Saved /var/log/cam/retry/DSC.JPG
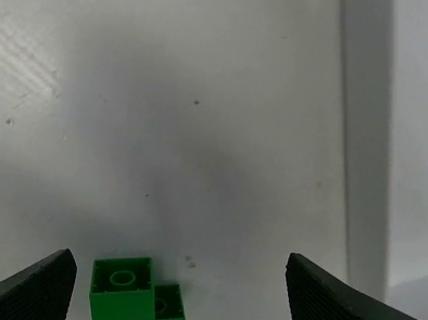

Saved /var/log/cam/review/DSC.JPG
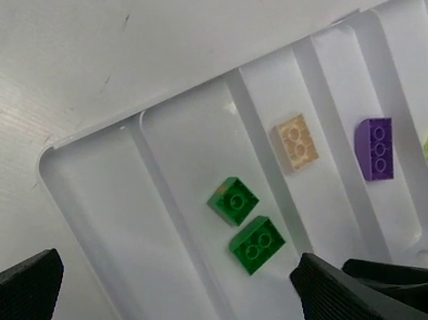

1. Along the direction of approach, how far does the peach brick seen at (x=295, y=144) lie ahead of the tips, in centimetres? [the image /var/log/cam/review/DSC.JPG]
21.9
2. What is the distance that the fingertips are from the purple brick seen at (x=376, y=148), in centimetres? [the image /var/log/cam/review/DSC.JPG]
36.1
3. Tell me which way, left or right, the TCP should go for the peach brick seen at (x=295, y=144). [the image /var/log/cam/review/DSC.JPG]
right
